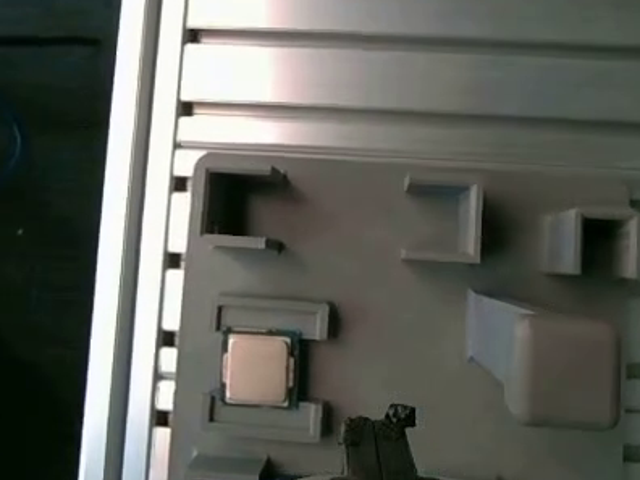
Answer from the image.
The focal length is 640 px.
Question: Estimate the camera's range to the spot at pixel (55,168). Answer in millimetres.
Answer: Looks like 1223 mm.

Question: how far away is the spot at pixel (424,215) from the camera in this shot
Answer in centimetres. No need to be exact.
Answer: It's about 32 cm away.

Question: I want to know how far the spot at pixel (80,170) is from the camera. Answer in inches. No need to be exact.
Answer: Looks like 48 in.

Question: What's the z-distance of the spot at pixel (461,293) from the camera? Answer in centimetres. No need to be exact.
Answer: 32 cm.

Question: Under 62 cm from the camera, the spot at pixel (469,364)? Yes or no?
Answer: yes

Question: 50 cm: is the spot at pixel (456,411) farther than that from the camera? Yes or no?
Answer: no

